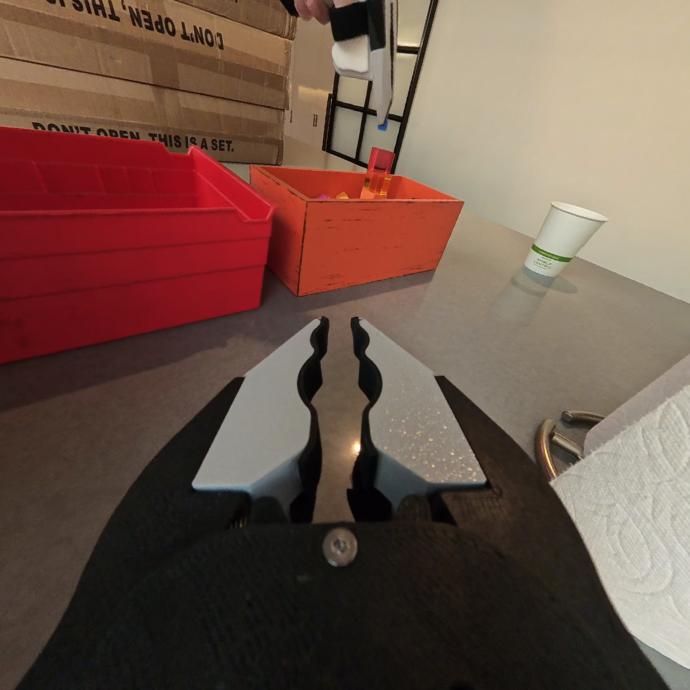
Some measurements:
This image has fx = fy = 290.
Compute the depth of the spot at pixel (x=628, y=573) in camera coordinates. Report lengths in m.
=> 0.134 m
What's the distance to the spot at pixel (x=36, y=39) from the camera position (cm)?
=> 46.5 cm
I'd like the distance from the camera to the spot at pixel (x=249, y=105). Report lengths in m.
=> 0.695 m
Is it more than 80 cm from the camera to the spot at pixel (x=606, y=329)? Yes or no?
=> no
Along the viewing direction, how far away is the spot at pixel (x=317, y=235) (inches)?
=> 11.4 in
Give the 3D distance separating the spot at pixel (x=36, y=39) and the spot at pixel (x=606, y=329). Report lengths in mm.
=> 985 mm
